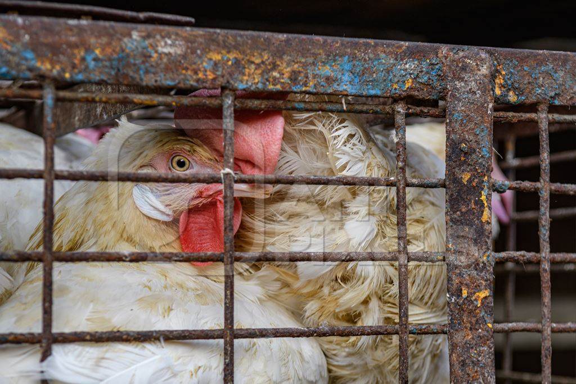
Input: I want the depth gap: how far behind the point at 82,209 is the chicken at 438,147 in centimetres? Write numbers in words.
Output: Fourteen centimetres
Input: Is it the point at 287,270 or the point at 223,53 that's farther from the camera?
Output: The point at 287,270
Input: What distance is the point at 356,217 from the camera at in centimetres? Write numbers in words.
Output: Thirty-two centimetres
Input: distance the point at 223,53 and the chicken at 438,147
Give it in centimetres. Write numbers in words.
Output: Twenty-three centimetres
